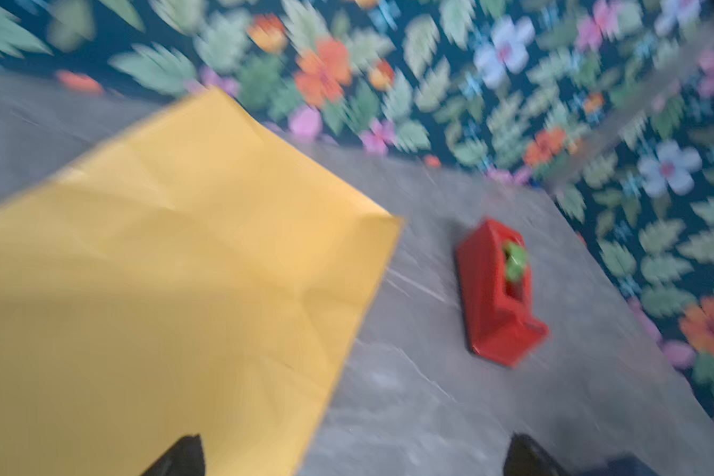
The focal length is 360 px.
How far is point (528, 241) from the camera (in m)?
0.617
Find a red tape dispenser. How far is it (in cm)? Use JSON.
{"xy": [508, 332], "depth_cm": 36.4}
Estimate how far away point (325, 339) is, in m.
0.319
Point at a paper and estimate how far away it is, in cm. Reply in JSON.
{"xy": [146, 305], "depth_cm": 26.6}
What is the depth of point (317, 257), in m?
0.371
